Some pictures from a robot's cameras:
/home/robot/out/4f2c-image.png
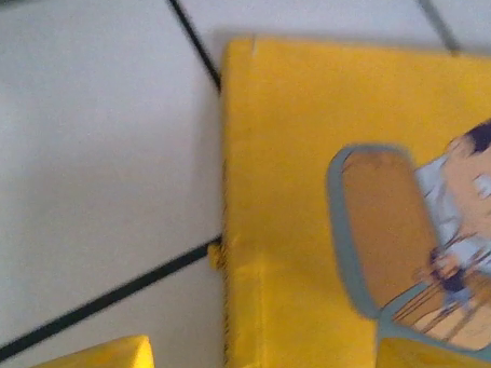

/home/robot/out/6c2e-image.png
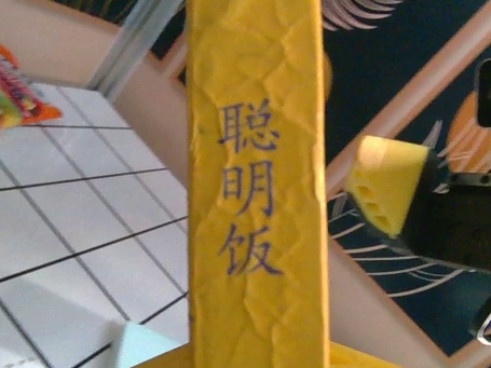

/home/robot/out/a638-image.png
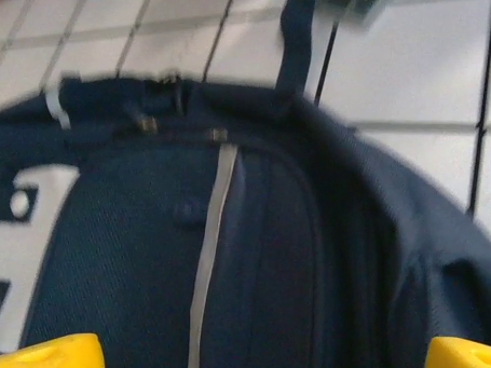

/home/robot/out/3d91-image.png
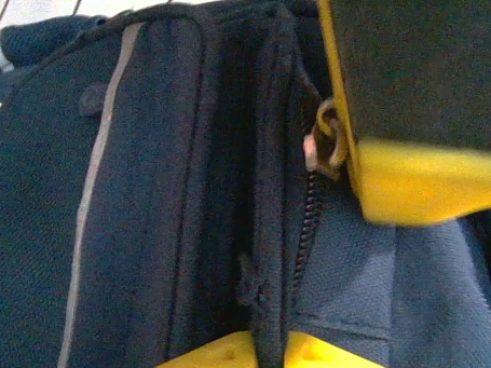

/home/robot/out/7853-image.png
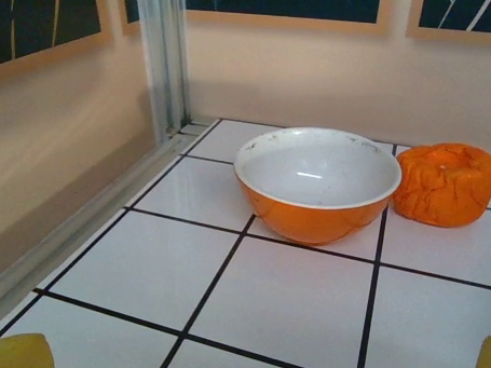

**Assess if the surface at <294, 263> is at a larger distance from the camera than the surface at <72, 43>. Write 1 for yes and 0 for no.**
0

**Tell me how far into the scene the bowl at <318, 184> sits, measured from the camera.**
33.4 centimetres

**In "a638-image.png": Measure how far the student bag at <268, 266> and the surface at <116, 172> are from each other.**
10.5 centimetres

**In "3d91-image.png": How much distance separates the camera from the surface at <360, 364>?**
7.4 centimetres

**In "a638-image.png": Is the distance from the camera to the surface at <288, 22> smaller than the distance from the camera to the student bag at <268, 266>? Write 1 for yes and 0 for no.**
0

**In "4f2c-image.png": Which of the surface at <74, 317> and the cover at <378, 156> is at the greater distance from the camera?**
the cover at <378, 156>

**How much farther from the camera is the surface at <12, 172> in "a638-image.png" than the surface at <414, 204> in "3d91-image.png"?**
20.6 centimetres

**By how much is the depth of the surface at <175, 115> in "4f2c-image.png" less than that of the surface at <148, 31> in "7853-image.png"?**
35.0 centimetres

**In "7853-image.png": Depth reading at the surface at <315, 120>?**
51.1 centimetres

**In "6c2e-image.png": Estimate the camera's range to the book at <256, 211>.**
5.1 centimetres

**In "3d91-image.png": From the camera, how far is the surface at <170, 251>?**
11.5 centimetres

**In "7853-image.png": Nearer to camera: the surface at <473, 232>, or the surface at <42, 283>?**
the surface at <42, 283>

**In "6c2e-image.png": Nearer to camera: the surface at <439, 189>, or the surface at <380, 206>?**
the surface at <380, 206>

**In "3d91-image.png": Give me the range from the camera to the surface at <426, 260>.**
10.7 centimetres

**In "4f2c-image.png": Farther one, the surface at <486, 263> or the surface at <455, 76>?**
the surface at <455, 76>

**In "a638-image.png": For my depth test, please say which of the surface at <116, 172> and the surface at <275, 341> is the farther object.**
the surface at <116, 172>

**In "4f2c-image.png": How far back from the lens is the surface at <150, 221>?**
12.6 centimetres

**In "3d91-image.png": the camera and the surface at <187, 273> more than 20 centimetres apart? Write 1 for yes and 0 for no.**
0

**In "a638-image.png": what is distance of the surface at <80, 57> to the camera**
43.0 centimetres

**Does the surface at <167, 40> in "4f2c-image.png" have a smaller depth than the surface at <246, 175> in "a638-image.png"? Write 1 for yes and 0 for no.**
1

